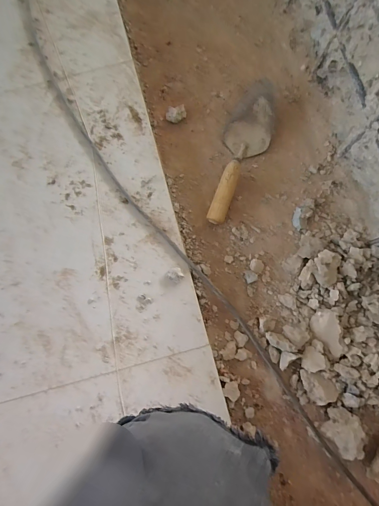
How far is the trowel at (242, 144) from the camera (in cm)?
58.2
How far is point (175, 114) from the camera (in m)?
0.616
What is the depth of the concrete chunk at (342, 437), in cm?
48.0
